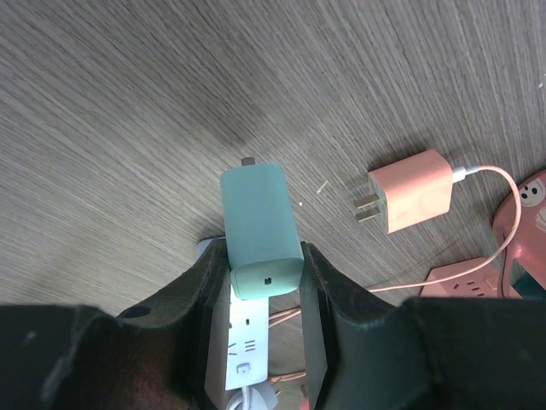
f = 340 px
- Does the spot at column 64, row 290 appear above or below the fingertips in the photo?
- below
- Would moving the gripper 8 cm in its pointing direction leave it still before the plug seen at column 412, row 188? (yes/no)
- no
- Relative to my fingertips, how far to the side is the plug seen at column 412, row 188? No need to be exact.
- right 8 cm
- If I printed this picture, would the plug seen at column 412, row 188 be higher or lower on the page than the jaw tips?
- higher
